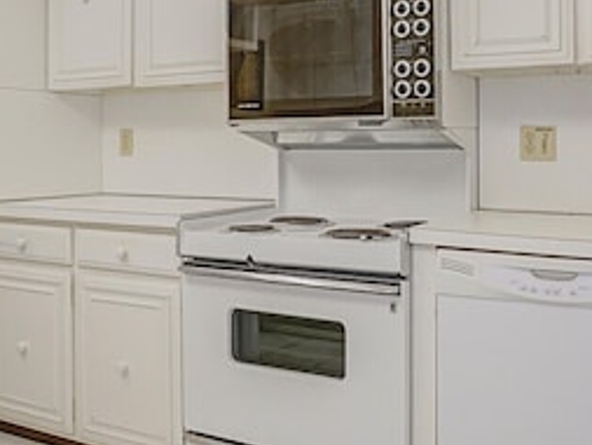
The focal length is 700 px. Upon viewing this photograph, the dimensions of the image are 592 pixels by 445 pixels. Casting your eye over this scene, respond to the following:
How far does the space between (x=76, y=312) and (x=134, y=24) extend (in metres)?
1.18

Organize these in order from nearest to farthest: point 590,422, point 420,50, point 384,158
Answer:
1. point 590,422
2. point 420,50
3. point 384,158

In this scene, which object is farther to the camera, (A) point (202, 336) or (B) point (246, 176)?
(B) point (246, 176)

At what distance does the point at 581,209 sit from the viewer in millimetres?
2289

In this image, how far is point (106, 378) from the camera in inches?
104

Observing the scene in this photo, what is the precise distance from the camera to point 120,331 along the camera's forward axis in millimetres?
2608

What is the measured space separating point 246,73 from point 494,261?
3.68 ft

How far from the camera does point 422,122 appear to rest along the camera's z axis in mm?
2144

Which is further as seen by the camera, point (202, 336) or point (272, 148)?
point (272, 148)

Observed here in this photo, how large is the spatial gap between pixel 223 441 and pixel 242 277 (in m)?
0.55

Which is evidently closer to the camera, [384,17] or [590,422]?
[590,422]

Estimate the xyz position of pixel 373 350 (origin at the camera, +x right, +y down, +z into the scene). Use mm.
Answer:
(228, 362, 2036)

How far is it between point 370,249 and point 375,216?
59 centimetres

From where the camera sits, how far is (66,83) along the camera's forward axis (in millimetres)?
3160

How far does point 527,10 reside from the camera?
2.06 meters

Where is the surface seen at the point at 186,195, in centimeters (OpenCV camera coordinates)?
(-48, -13, 317)

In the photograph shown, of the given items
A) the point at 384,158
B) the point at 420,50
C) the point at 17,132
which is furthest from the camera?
the point at 17,132

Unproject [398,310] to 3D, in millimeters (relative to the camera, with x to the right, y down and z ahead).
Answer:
(297, 245, 1994)

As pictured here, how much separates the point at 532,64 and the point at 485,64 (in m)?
0.15

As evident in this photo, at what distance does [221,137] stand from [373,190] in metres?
0.80

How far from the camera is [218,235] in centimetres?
228

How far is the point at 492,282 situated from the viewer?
6.07ft

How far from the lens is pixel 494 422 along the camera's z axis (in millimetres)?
1888
